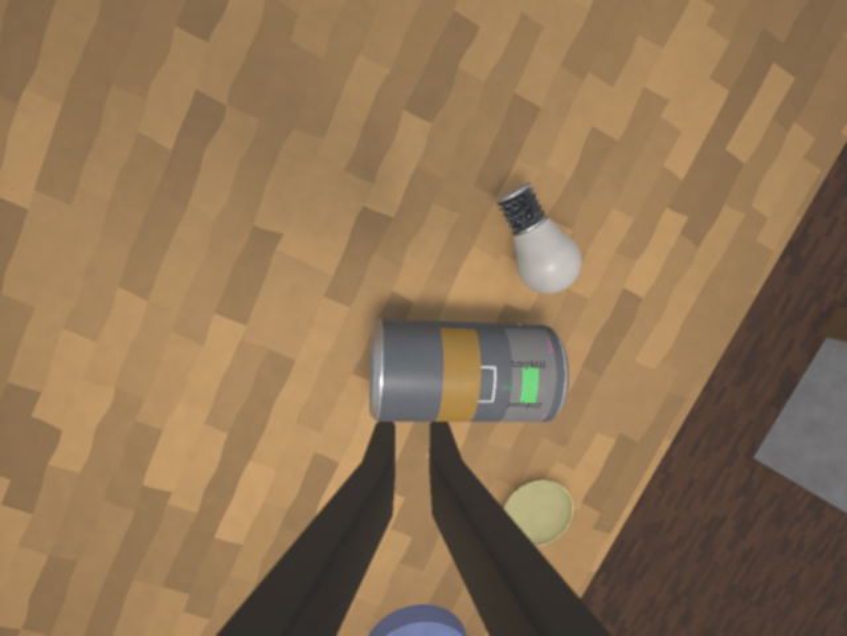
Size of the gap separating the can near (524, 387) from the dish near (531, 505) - 6.9 centimeters
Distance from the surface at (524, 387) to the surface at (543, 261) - 8.1 centimeters
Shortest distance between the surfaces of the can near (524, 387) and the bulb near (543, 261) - 2.1 centimeters
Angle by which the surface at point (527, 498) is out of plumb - 90 deg
